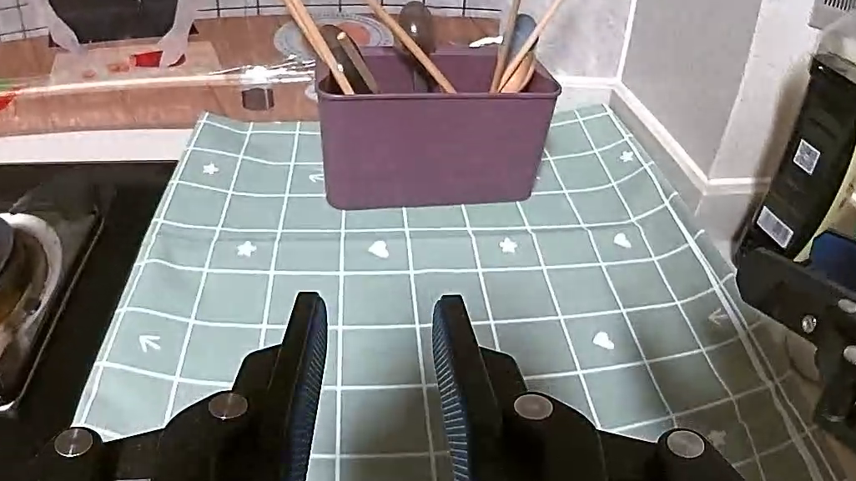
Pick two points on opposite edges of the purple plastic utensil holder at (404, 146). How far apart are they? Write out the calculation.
True size ~ 18.1 cm
Edge pixels: (320, 130), (551, 119)
Apparent size = sqrt((551 - 320)**2 + (130 - 119)**2) = 231 px
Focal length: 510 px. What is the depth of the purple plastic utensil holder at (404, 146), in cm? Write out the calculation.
Depth = focal length * true size / apparent size = 510 * 18.1 / 231 = 40.0 cm
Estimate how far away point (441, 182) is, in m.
0.414
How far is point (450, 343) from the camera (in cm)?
10.2
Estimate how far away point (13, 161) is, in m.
0.474
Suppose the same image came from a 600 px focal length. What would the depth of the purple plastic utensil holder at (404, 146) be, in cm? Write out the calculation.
Depth = focal length * true size / apparent size = 600 * 18.1 / 231 = 47.0 cm
